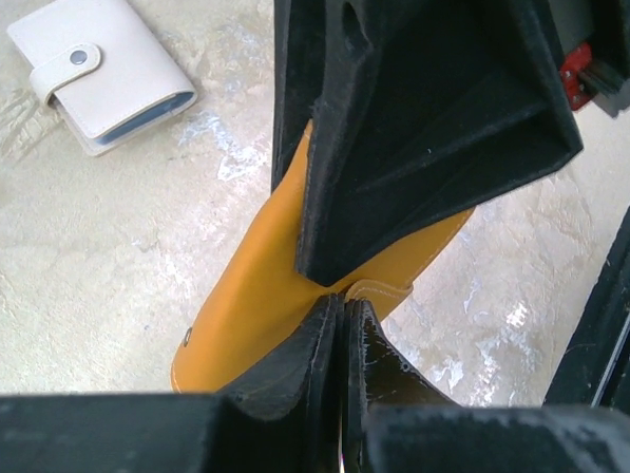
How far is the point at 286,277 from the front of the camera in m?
0.136

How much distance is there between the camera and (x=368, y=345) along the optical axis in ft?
0.324

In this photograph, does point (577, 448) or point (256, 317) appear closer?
point (577, 448)

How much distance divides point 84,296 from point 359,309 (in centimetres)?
21.5

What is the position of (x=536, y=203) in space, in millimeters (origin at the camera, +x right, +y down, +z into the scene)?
(157, -24, 305)

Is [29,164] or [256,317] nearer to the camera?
[256,317]

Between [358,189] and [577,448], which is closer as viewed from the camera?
[577,448]

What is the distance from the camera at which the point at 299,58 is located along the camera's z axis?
0.370 feet

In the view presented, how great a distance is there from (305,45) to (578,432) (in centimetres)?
10.3

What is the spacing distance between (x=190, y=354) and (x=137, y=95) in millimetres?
206

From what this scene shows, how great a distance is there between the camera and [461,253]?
0.963 feet

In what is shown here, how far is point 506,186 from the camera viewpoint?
0.356ft

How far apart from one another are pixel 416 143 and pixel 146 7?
0.320 metres

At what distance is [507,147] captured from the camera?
0.356 feet

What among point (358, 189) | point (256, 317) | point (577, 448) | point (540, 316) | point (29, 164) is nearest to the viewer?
point (577, 448)

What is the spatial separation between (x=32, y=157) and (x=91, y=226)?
62 mm

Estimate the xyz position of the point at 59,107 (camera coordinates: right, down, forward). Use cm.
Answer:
(-16.1, -8.2, 30.8)

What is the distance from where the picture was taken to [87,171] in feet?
1.008

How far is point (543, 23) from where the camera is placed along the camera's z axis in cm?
7.6

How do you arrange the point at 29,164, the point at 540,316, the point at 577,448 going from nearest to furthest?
the point at 577,448
the point at 540,316
the point at 29,164

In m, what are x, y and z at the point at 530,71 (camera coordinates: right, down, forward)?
(0.042, -0.032, 0.084)

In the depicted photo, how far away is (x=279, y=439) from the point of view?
4.4cm

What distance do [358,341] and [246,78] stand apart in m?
0.273
